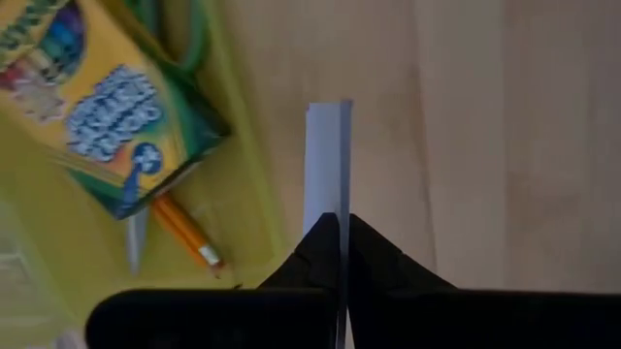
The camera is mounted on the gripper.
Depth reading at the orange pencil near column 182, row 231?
19.7 cm
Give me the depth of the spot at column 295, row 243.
20.5 cm
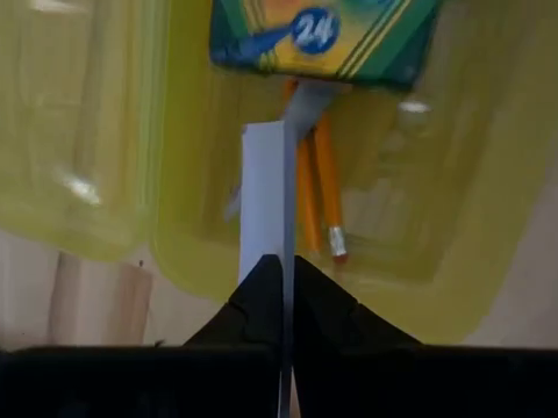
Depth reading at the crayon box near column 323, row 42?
12.5 cm
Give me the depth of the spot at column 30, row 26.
16.9 cm
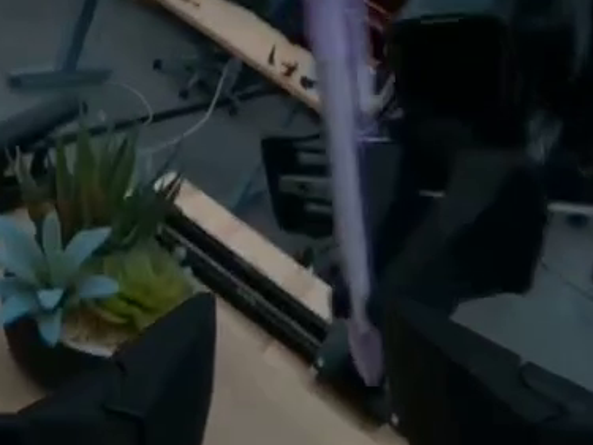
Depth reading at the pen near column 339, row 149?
13.7 cm
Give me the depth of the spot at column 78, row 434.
4.2 cm
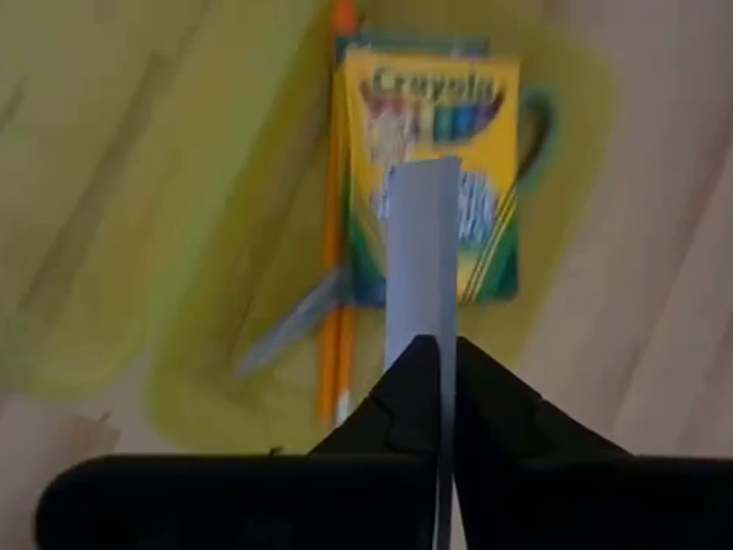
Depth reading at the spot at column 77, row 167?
20.6 cm
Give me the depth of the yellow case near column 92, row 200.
20.8 cm
